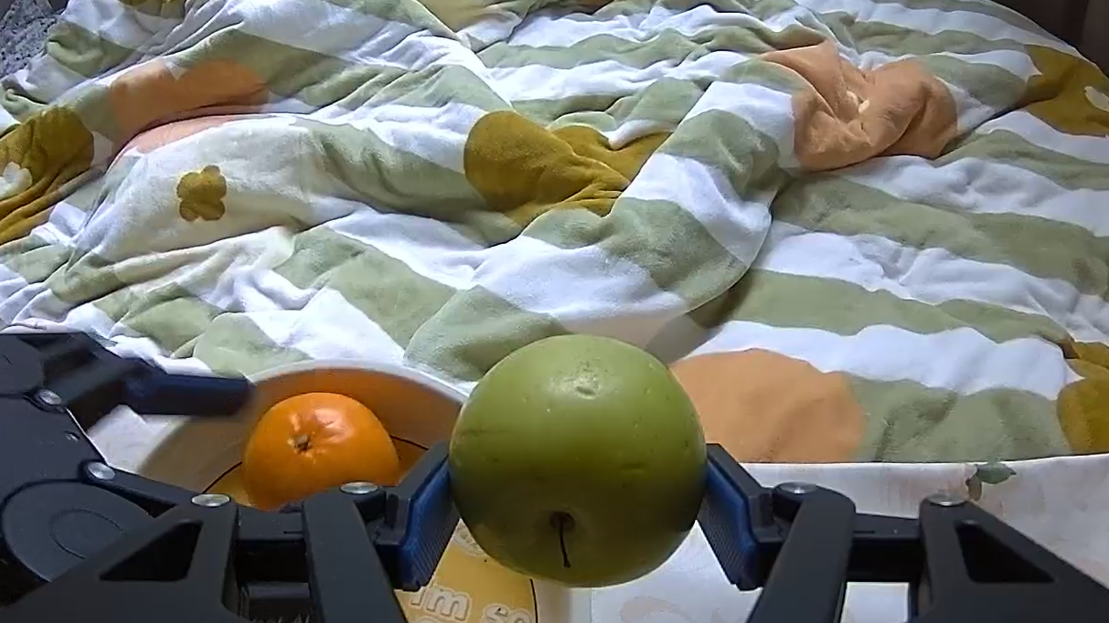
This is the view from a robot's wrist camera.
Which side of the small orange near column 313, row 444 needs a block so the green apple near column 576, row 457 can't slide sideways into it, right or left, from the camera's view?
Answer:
right
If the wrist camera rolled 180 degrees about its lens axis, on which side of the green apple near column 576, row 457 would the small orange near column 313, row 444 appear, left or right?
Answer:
right
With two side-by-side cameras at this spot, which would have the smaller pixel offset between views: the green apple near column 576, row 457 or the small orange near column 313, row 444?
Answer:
the small orange
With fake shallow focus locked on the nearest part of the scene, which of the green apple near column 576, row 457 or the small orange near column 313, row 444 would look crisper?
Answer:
the green apple
